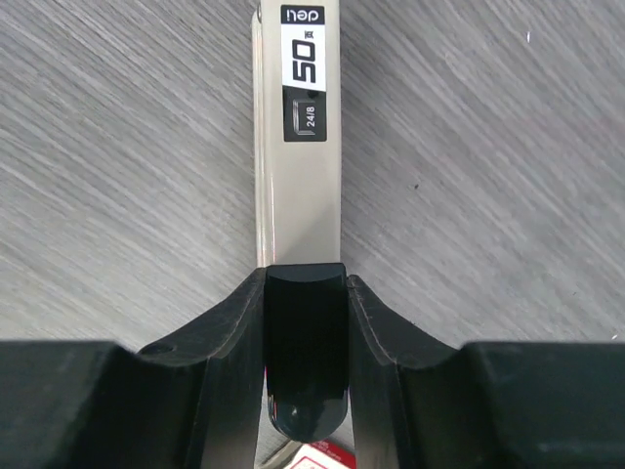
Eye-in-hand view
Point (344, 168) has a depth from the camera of 6.3 in.
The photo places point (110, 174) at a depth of 6.2 in.
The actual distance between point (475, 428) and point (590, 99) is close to 6.6 in.
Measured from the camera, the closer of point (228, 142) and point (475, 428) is point (475, 428).
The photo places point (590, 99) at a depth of 6.1 in.
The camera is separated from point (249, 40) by 5.6 in.
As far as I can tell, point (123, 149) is 6.1 in from the camera.
